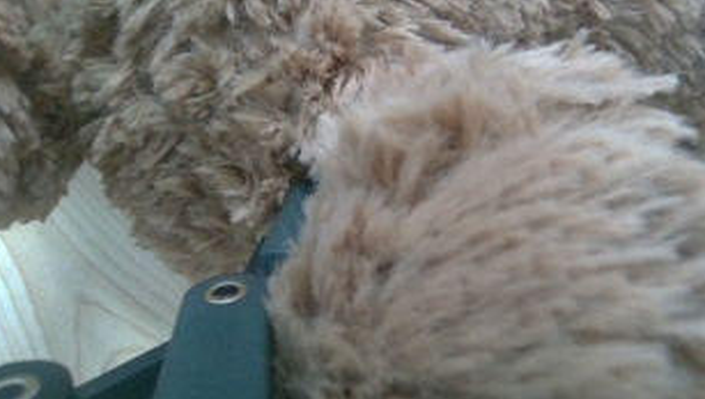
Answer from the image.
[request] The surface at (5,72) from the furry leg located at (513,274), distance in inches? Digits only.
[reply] 3.9
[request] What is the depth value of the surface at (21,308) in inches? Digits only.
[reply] 7.0
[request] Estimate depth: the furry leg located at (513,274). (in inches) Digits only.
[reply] 2.3
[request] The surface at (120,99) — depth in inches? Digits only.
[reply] 4.0
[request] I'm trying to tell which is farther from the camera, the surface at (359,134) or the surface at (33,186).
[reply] surface at (33,186)
